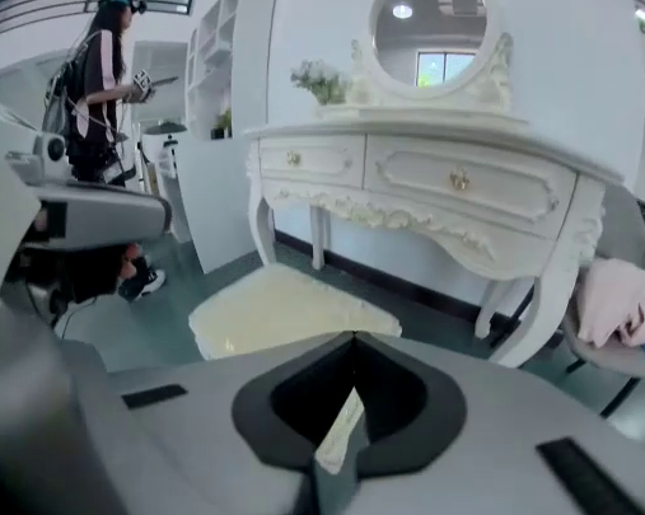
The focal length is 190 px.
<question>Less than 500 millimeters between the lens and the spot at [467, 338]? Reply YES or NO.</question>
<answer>NO.</answer>
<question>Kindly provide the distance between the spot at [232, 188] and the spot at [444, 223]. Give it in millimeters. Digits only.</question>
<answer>1241</answer>
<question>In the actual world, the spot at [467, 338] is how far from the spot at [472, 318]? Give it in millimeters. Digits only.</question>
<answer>110</answer>
